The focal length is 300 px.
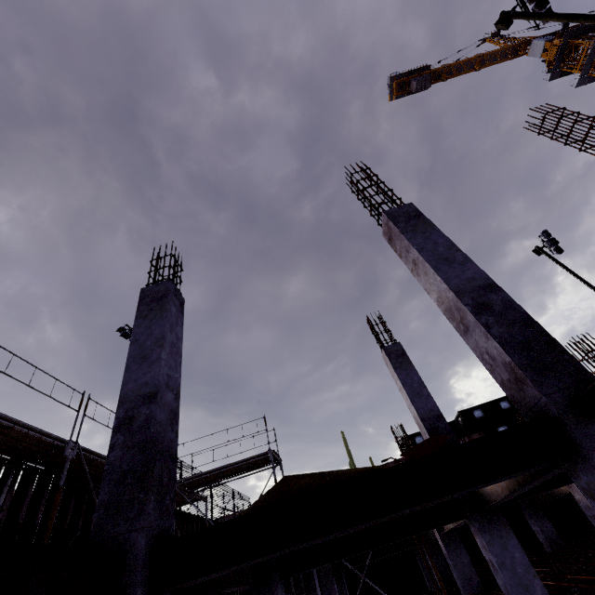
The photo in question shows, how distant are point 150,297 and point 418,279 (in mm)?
4939

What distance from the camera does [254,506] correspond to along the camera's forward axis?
2945mm

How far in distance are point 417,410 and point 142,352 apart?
695 cm

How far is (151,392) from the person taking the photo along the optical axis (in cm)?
418

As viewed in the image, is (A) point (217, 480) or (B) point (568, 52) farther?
(B) point (568, 52)

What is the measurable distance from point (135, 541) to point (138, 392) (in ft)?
5.76

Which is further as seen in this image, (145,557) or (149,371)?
(149,371)

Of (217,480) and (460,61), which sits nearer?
(217,480)

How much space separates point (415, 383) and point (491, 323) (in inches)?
207

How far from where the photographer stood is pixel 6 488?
7.14 meters

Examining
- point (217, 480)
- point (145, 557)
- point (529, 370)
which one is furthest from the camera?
point (217, 480)

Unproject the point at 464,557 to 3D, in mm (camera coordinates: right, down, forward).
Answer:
(5355, 8339, 9547)

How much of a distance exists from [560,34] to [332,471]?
66438 millimetres

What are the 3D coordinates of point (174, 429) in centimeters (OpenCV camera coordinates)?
(-176, 188, 426)

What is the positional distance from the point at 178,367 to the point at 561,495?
1489 centimetres

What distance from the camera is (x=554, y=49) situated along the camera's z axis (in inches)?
1679

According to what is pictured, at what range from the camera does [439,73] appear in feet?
154

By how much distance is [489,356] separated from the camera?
153 inches

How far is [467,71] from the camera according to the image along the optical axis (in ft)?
156

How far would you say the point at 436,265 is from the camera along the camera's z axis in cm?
467

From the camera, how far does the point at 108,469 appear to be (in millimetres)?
3574

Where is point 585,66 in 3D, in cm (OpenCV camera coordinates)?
(3742, -3004, 3869)

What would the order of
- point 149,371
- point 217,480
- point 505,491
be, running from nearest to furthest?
point 149,371 < point 505,491 < point 217,480
